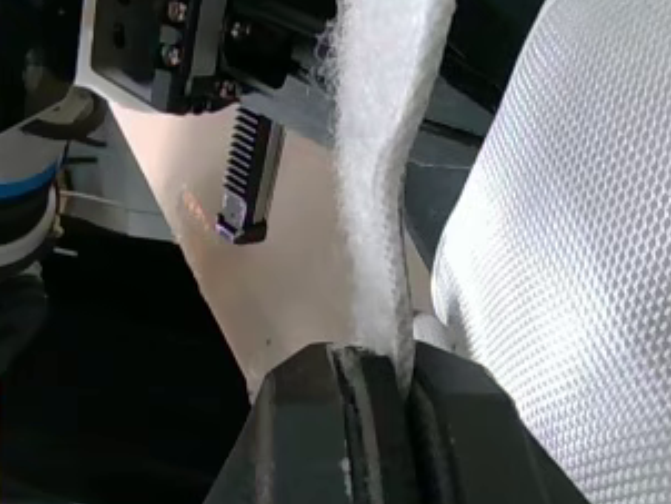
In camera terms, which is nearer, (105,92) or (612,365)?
(612,365)

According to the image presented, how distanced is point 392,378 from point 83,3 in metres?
0.161

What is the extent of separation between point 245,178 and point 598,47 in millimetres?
120

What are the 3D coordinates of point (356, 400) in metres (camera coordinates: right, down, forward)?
(0.002, 0.013, 0.074)

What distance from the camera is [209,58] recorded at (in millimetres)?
210

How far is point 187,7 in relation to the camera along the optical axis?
0.197m

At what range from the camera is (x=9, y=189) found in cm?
30.5

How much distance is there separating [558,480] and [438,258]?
0.111m

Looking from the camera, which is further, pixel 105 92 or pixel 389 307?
pixel 105 92

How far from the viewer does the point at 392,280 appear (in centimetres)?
8.2

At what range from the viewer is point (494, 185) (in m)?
0.165

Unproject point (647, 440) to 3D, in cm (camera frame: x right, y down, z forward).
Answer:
(4.4, 2.7, 12.3)

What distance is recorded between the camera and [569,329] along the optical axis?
14.0 cm

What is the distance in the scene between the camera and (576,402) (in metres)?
0.135

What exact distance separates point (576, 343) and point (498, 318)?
0.023 m

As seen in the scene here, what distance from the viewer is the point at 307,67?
0.210 meters

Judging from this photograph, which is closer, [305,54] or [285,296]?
[305,54]

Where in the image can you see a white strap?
[392,38]
